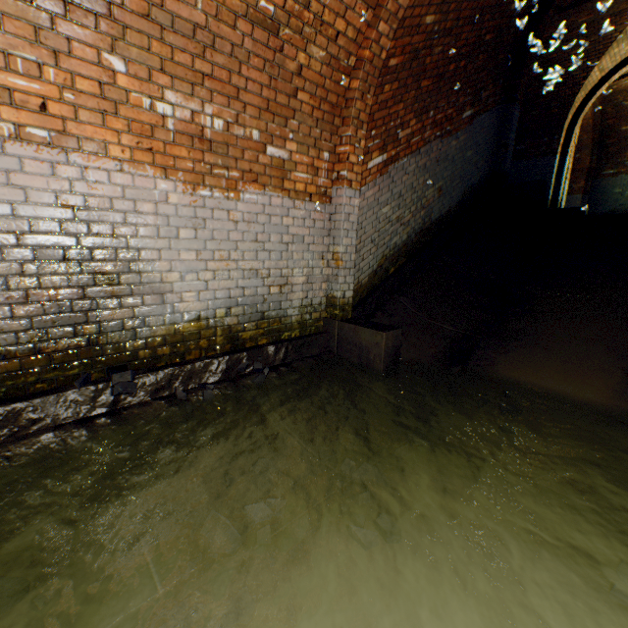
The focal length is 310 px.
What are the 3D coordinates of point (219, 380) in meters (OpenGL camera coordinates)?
(-0.93, -0.65, -3.07)

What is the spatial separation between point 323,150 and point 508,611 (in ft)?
12.9

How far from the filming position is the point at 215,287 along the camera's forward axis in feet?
9.80

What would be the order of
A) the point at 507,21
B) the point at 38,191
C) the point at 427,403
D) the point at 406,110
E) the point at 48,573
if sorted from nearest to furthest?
the point at 48,573, the point at 38,191, the point at 427,403, the point at 406,110, the point at 507,21

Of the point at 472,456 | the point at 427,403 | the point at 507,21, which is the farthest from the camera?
the point at 507,21

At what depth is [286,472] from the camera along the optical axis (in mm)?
2326

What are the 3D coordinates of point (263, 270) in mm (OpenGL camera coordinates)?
(-533, 461, -3312)

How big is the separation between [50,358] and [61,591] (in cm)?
143

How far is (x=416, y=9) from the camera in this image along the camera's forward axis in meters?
3.47

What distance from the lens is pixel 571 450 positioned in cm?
260

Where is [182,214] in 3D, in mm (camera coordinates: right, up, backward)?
(-1119, 844, -2662)

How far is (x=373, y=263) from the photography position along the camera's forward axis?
455cm

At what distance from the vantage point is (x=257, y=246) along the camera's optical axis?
3213 mm

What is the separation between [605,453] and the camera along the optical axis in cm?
251

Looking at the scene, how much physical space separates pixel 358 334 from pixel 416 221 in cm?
257

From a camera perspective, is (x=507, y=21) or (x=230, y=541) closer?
(x=230, y=541)

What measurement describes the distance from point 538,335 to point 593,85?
1023 centimetres

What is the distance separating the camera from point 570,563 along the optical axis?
6.05ft

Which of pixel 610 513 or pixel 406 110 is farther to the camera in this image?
pixel 406 110

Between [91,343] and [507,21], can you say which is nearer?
[91,343]

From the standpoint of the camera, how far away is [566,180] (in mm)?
10094

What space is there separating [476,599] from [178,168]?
345 cm

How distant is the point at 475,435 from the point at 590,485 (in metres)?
0.83
